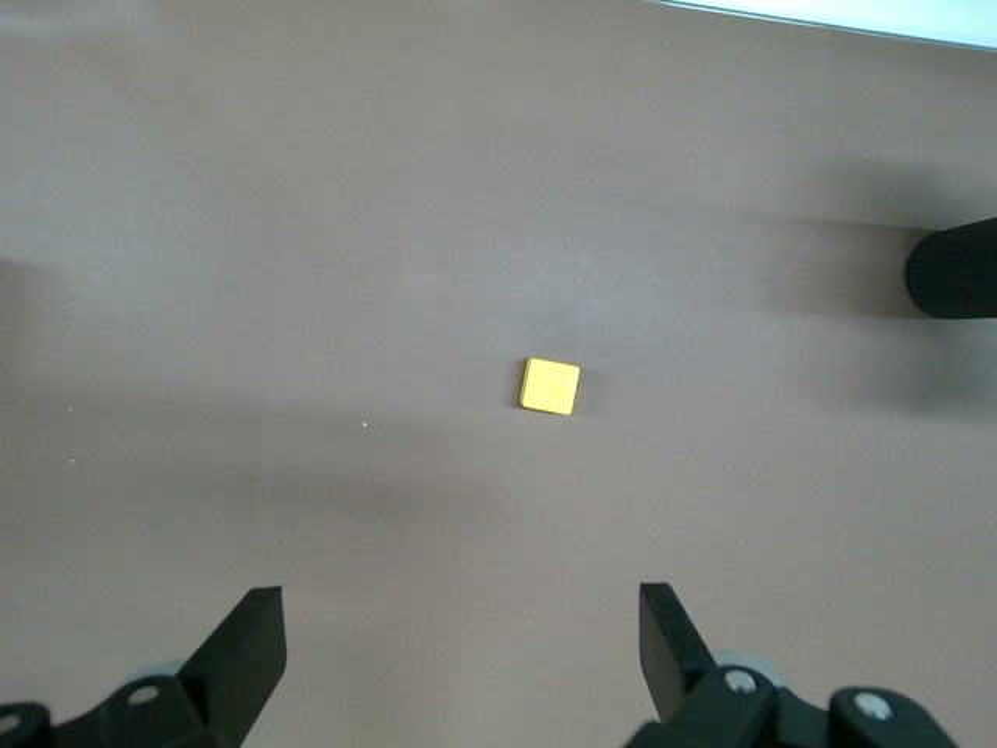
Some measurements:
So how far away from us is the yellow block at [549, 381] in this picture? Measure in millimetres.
607 millimetres
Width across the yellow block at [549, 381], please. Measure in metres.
0.052 metres
